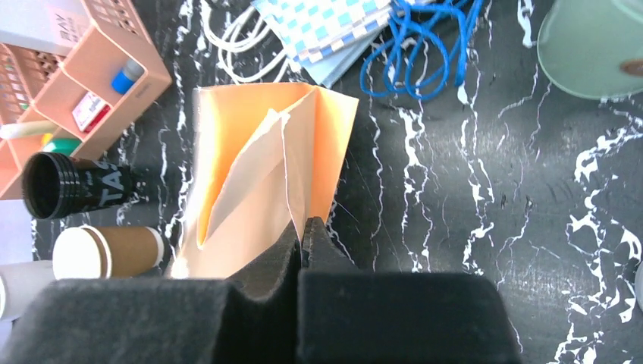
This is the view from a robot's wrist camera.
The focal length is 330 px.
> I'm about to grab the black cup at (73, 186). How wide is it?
6.9 centimeters.
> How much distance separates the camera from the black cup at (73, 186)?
41.0 centimeters.
